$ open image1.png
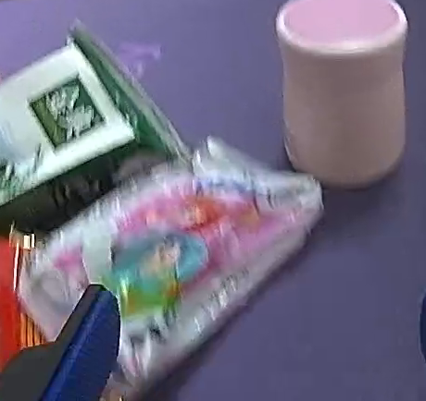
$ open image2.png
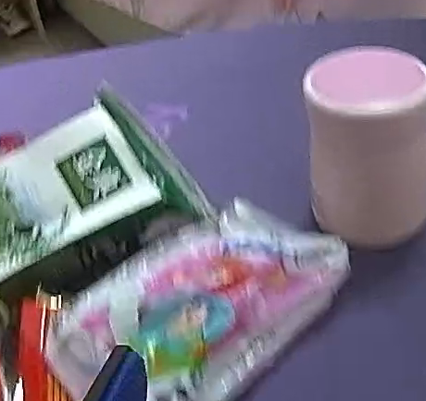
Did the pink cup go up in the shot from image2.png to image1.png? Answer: yes
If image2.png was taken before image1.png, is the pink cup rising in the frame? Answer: yes
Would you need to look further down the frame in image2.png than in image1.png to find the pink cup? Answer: yes
